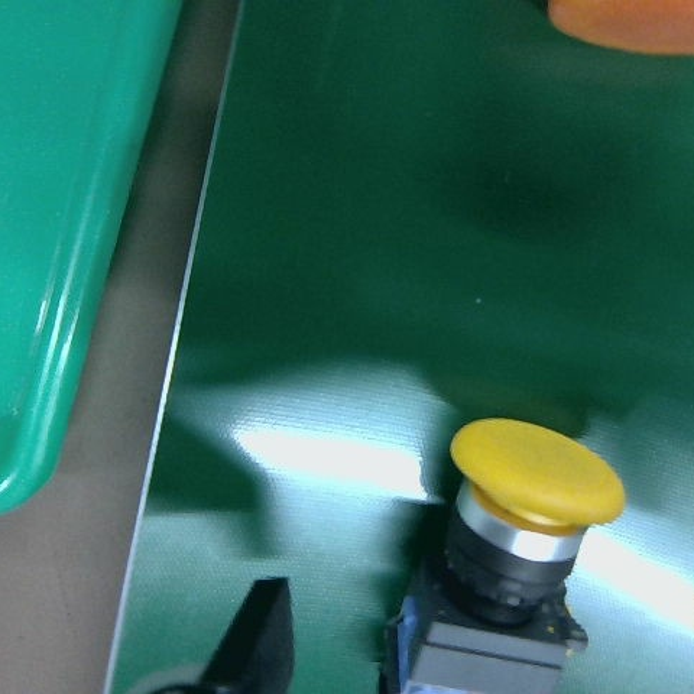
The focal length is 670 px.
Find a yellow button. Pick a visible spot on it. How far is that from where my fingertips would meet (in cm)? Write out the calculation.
Where the fingertips would meet: at (490, 589), depth ≈ 16.0 cm
Yellow button: at (542, 476), depth ≈ 13.9 cm
Forward = object depth − fingertip depth = 13.9 − 16.0 = -2.1 cm
Right of the fingertips ≈ 0.9 cm
Down from the fingertips ≈ -3.1 cm
Straight-line distance = √(forward² + right² + down²) = √((-2.1)² + 0.9² + (-3.1)²) = 3.9 cm
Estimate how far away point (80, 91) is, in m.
0.186
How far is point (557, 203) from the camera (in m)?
0.147
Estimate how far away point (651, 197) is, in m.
0.148
